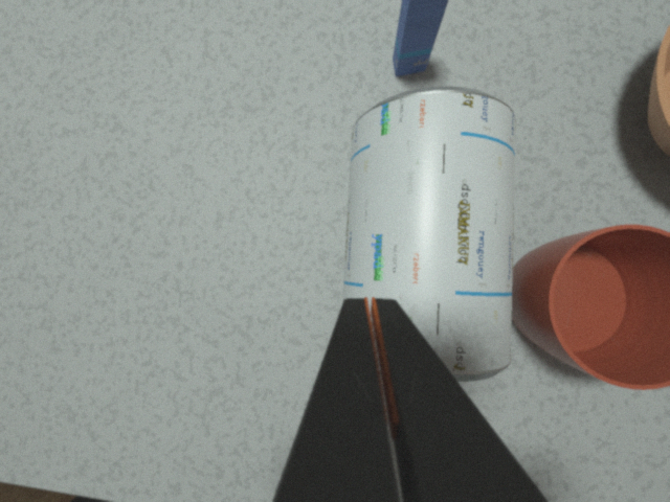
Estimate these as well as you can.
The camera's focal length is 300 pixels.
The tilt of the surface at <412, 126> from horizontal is 21°.
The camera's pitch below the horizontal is 84°.
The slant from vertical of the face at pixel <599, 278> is 90°.
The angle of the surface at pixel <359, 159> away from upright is 28°.
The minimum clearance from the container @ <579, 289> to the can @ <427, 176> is 1.4 cm.
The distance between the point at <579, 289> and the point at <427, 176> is 12.5 cm.
